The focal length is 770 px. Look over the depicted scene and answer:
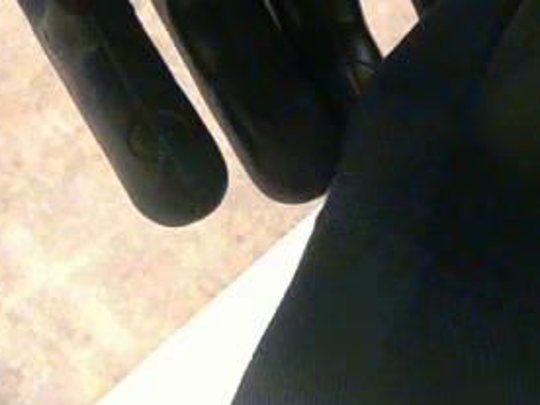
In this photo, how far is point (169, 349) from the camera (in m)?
0.766

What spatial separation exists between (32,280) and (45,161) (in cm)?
11.5

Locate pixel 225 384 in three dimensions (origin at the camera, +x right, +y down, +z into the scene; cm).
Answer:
(-3.5, 15.1, 64.6)

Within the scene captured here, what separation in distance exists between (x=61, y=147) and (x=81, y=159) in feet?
0.063

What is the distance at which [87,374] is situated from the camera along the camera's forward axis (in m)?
0.781

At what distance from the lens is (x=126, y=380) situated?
2.562 ft

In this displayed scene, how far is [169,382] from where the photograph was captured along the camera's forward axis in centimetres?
71.6

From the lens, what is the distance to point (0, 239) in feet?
2.389

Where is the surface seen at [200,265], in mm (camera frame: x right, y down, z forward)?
(-65, 61, 768)

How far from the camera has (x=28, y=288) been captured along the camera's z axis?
2.446ft

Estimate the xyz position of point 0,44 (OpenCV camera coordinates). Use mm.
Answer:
(-222, -133, 680)

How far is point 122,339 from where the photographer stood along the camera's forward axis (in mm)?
777

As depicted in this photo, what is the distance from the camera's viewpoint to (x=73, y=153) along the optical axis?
716 millimetres

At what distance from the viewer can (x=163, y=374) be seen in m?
0.732
